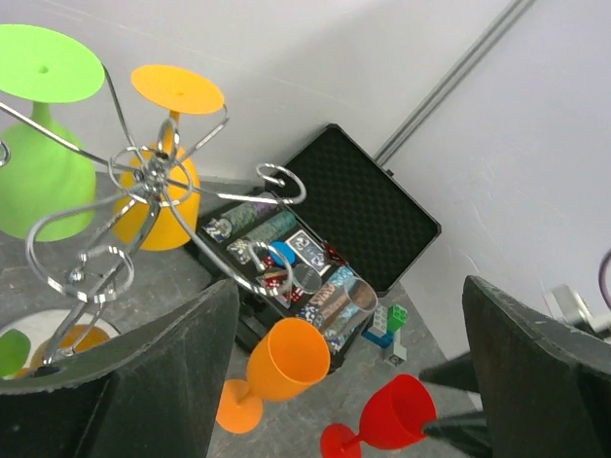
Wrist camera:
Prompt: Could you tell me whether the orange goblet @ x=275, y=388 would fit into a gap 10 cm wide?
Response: Yep.

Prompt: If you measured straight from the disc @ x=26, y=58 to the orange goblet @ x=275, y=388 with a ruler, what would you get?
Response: About 37.2 cm.

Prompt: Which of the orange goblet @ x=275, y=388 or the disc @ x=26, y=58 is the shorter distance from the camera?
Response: The disc.

